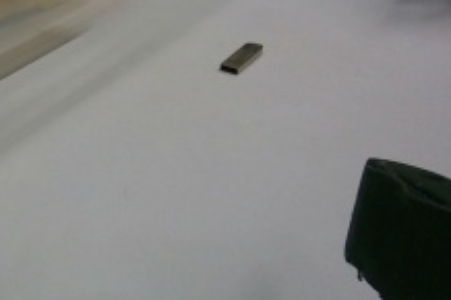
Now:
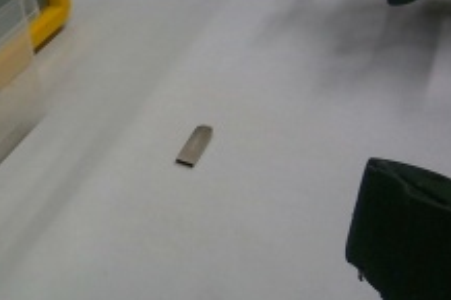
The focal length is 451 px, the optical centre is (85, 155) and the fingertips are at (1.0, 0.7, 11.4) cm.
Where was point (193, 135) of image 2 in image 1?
[241, 50]
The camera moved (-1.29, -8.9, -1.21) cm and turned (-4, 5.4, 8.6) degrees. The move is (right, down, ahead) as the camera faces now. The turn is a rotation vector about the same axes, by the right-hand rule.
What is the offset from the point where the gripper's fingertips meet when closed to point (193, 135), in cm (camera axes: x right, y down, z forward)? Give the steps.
Same point in image 1: (241, 50)
Lens distortion: small
Without the rotation = (241, 50) rotated by (4, -5.4, -8.6) degrees = (178, 0)
Disparity in y = 0 − 135 = -135 px
Pixels from centre = 0 − 155 = -155 px
Depth = (focal length × move down − pixels from centre × move ahead) ÷ disparity = (451 × (-8.9) − (-155) × (-1.21)) ÷ (-135) = (-4013.9 − 187.55) ÷ (-135) = -4201.45 ÷ (-135) = 31.1 cm
Right of the camera = (x − centre x) × depth ÷ focal length = (193 − 85) × 31.1 ÷ 451 = 7.4 cm
Down from the camera = (y − centre y) × depth ÷ focal length = (135 − 155) × 31.1 ÷ 451 = -1.4 cm
From the fingertips = (right, down, depth) − fingertips = (7.4, -1.4, 31.1) − (1.0, 0.7, 11.4) = (6.4, -2.1, 19.7) cm
Between the fingers? no
